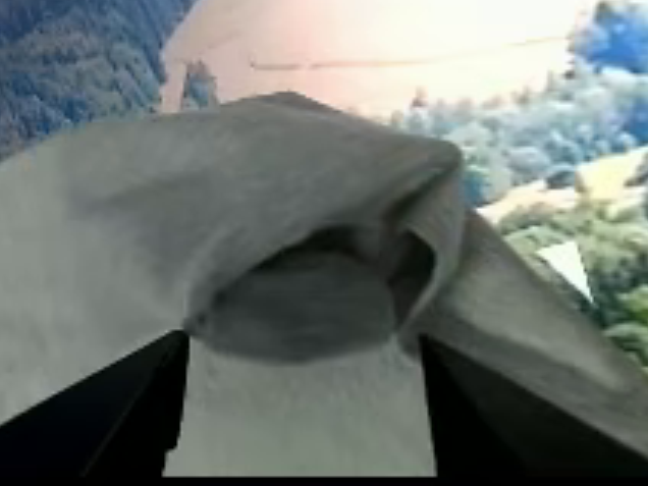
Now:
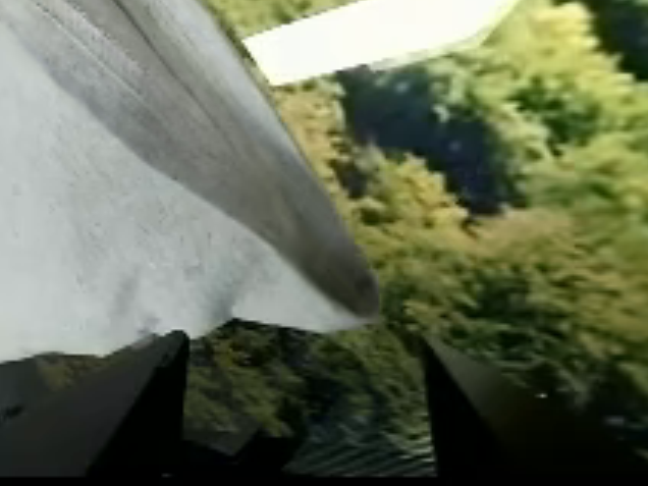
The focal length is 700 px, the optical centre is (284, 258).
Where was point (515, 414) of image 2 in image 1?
on the gripper
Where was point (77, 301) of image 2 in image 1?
out of view
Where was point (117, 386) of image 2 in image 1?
on the gripper
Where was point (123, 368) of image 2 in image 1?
on the gripper
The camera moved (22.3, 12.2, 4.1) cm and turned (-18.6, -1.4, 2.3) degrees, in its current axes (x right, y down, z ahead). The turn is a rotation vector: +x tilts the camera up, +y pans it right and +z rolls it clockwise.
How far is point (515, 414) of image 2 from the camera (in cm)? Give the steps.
Same point in image 1: it moves with the camera, so can't triangulate
Depth by eye ≈ 11.8 cm
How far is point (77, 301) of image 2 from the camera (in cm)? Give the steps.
Same point in image 1: out of view, so can't triangulate
Depth by eye ≈ 30.5 cm
